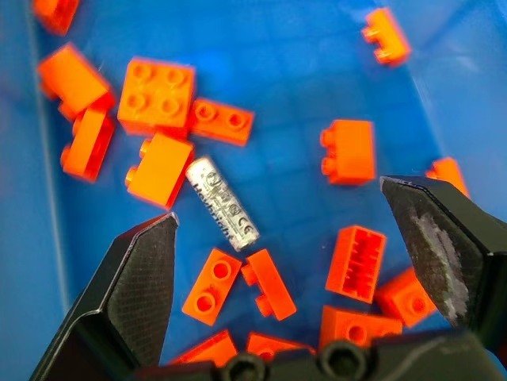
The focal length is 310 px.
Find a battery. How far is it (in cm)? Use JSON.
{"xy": [223, 202], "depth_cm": 14.2}
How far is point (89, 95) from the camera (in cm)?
14.3
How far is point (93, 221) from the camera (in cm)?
14.0
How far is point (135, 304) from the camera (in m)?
0.071
